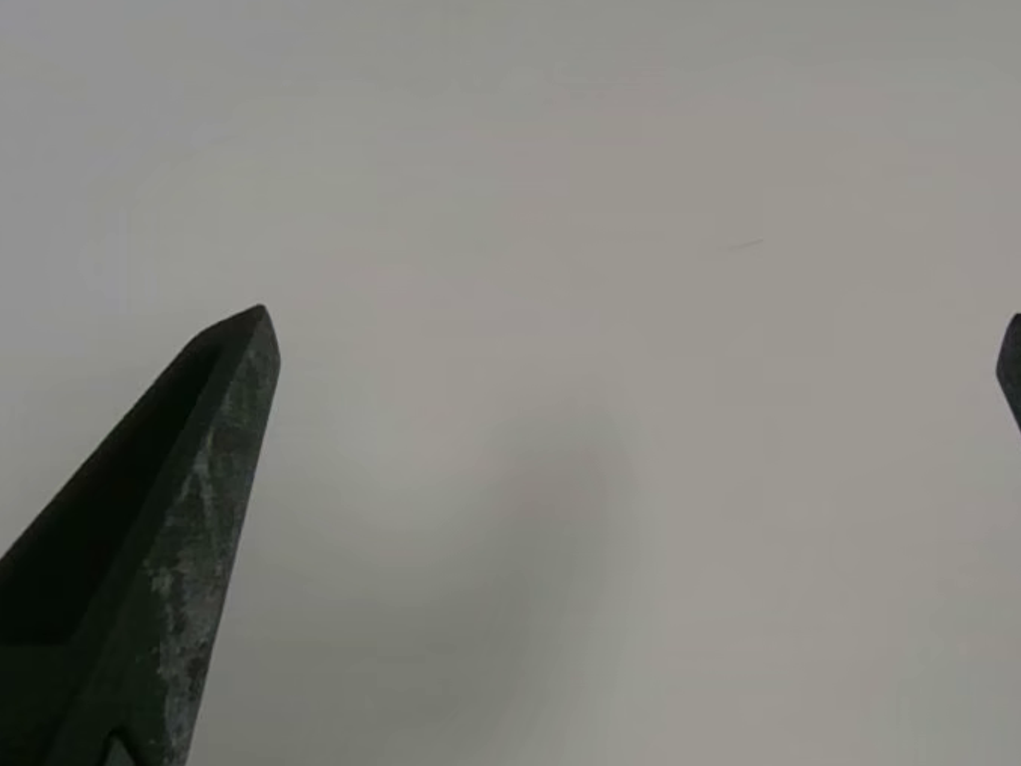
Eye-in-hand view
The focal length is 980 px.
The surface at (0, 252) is 0.0 cm above the table.
